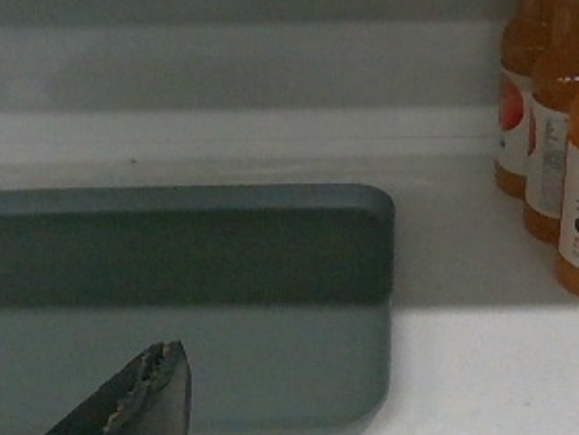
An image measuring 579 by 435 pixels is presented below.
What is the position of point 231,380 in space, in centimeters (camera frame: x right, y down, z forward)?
(-3.0, 9.1, 47.8)

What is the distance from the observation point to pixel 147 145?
2.386ft

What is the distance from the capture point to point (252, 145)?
0.712 metres

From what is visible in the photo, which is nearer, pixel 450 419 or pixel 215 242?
pixel 450 419

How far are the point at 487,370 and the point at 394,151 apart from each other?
0.269 meters

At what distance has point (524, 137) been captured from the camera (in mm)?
585

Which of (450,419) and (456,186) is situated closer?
(450,419)

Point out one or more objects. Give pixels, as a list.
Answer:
- silver tray [112, 310]

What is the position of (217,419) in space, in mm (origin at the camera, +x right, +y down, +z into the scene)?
(-36, 107, 453)

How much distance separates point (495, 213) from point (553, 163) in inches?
3.30

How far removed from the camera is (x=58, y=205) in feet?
2.187

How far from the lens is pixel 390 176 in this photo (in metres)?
0.668

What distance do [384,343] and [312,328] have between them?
4.9 cm

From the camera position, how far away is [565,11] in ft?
1.624

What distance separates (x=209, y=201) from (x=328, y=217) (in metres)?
0.095

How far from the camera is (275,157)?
711 mm

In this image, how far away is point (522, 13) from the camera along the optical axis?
56.7 centimetres
